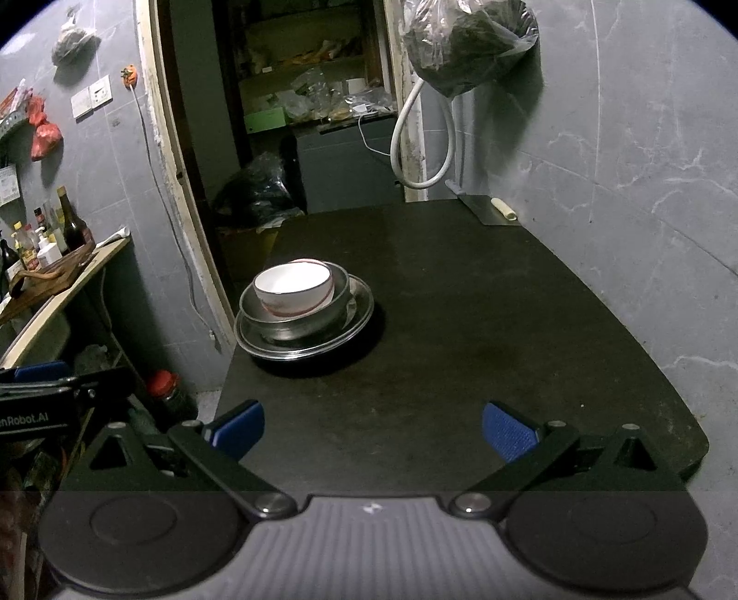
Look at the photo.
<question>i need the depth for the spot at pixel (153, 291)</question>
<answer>Roughly 103.7 centimetres.</answer>
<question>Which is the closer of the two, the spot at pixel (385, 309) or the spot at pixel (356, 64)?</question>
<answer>The spot at pixel (385, 309) is in front.</answer>
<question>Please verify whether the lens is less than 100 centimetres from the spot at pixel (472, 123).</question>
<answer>Yes</answer>
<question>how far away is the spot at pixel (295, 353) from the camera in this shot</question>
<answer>Approximately 32.8 centimetres.</answer>
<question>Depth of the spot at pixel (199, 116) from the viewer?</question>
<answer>Close to 146.6 centimetres.</answer>
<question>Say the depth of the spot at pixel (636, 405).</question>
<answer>Close to 25.6 centimetres.</answer>
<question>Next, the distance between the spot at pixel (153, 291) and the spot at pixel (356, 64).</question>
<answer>Roughly 172.1 centimetres.</answer>
